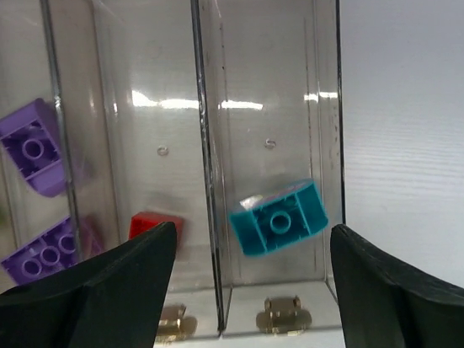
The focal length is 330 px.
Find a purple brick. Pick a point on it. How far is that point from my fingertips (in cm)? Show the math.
Where the fingertips would meet: pixel (250, 230), depth ≈ 14.9 cm
Purple brick: pixel (27, 132), depth ≈ 21.5 cm
Ahead = object depth - fingertip depth = 21.5 - 14.9 = 6.6 cm
Right of the fingertips ≈ -15.0 cm
Down from the fingertips ≈ -5.7 cm
Straight-line distance = √(ahead² + right² + down²) = √(6.6² + (-15.0)² + (-5.7)²) = 17.4 cm
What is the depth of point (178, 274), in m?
0.256
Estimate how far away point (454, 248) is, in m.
0.259
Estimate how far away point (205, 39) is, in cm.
22.9
